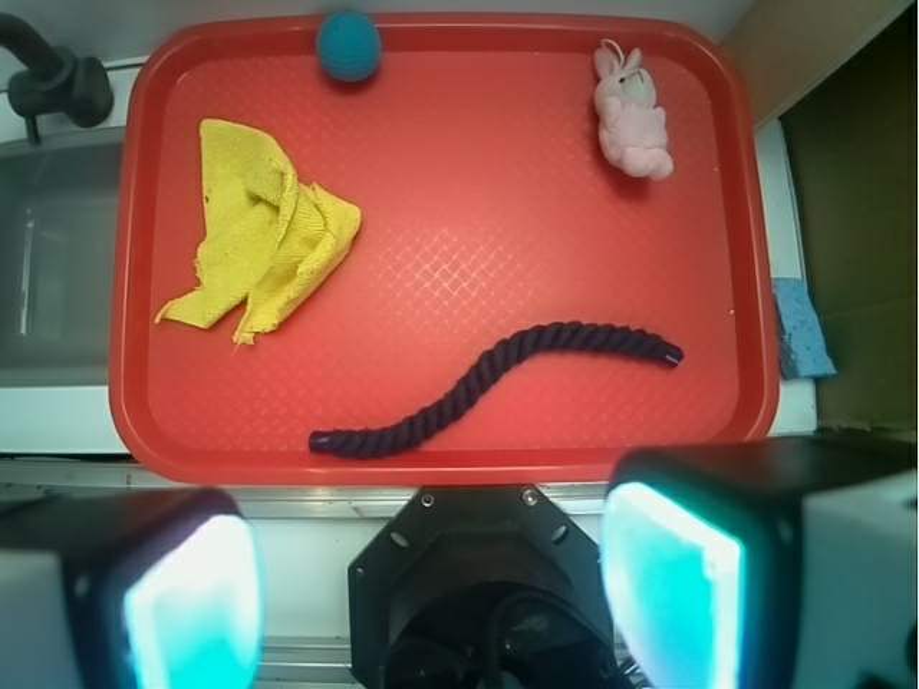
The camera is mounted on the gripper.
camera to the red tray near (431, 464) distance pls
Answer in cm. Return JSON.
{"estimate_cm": 27.2}

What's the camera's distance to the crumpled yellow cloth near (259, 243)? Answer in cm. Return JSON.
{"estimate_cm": 28.1}

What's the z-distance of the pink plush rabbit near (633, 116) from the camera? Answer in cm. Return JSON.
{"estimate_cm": 27.2}

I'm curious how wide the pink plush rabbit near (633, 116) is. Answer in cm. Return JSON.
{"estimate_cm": 3.7}

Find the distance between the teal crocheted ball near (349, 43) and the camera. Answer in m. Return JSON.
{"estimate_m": 0.277}

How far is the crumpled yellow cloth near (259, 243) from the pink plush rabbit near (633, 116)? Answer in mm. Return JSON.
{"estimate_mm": 235}

